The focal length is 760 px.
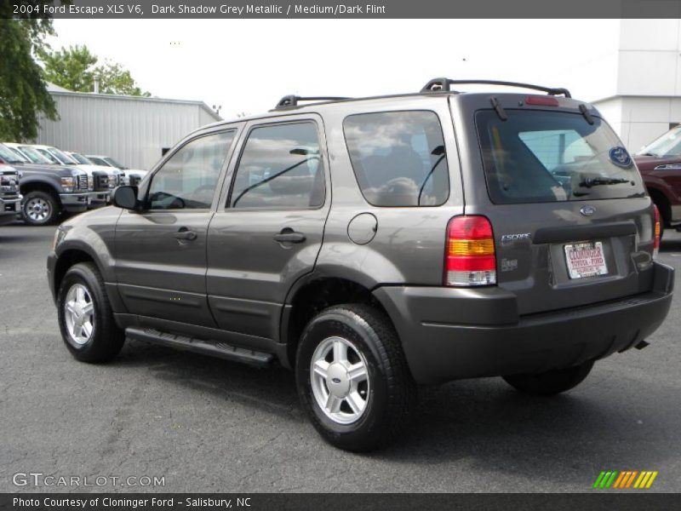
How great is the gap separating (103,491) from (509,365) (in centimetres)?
198

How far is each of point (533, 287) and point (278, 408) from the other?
6.17 ft

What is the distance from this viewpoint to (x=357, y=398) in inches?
155

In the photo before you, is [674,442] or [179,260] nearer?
[674,442]

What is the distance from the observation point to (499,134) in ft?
12.4

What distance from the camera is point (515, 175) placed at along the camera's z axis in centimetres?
374

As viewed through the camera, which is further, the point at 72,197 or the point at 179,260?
the point at 72,197

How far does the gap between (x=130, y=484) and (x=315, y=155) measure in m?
2.00

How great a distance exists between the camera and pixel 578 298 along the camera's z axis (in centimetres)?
379

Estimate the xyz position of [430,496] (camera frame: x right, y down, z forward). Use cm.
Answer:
(41, 109, 345)

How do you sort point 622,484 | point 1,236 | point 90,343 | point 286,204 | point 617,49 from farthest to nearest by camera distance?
point 617,49 → point 1,236 → point 90,343 → point 286,204 → point 622,484

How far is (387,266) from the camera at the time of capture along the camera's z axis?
3736 mm

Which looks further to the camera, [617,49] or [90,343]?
[617,49]

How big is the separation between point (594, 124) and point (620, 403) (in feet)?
5.75

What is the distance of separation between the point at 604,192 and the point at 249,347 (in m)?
2.23

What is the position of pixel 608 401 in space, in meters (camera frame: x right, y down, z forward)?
(1.69, 0.92, 4.79)

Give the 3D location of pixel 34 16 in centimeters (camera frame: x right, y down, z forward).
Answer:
(-1122, -875, 2778)

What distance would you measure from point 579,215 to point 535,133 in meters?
0.49

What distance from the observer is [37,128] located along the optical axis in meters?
32.7

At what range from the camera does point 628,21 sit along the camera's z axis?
27203 millimetres

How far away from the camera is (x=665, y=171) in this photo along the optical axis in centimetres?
1190

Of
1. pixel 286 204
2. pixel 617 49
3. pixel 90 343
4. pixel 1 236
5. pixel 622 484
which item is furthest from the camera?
pixel 617 49

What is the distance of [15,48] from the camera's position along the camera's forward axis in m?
28.8
